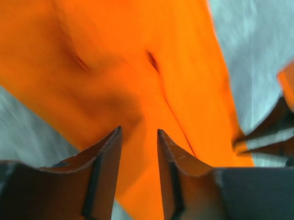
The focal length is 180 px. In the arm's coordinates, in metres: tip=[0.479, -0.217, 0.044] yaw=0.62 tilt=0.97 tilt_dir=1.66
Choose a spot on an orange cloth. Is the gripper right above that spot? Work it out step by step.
Orange cloth: at (137, 69)
Going straight down, the gripper lands at: (125, 128)
Error right in the image ≈ 0.012 m
Error up in the image ≈ 0.055 m
Image right, in the arm's axes = (cos(yaw), sin(yaw)) = (cos(0.62), sin(0.62)) = (0.814, 0.581)
Image up, in the arm's axes = (-sin(yaw), cos(yaw)) = (-0.581, 0.814)
Move = error right × image right + error up × image up = 0.012 × (0.814, 0.581) + 0.055 × (-0.581, 0.814) = (-0.022, 0.052) m
New position = tip + move = (0.479, -0.217) + (-0.022, 0.052) = (0.457, -0.165) m
Length of the move = √((-0.022)² + 0.052²) = 0.056 m
Lined up (within 0.02 m)? 0.056 ≥ 0.02, so no
